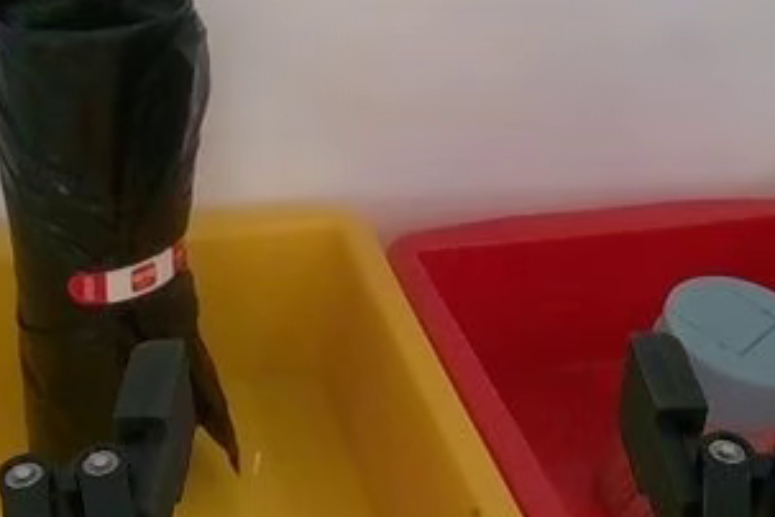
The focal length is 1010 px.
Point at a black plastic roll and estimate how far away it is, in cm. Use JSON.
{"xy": [88, 44], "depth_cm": 23.1}
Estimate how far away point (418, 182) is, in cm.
36.5
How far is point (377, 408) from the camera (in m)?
0.34
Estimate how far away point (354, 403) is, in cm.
36.0
